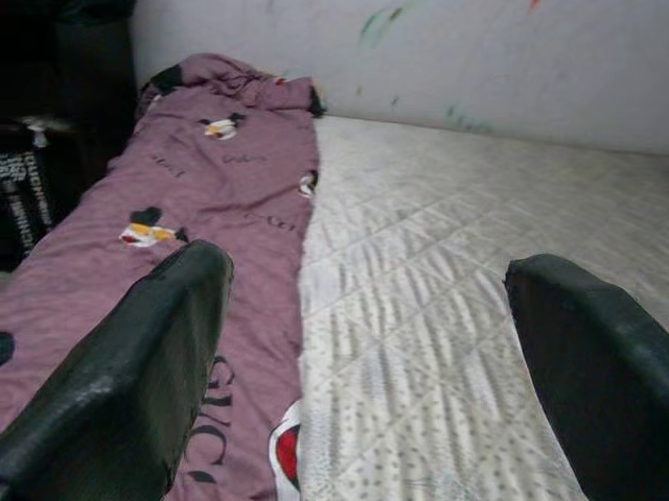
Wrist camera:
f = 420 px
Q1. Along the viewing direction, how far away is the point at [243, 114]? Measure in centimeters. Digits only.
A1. 113.6

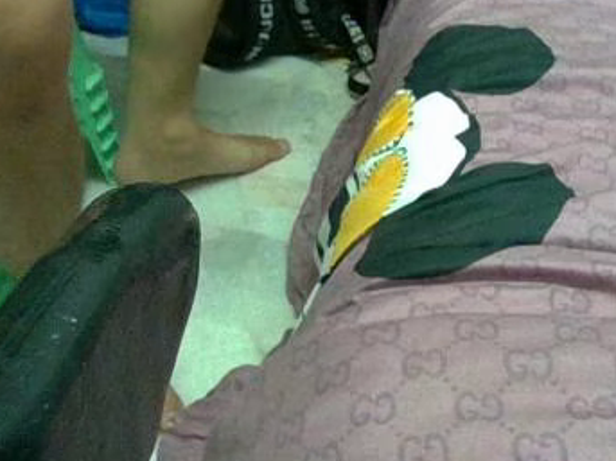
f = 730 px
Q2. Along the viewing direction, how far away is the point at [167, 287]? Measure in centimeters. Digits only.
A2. 9.3

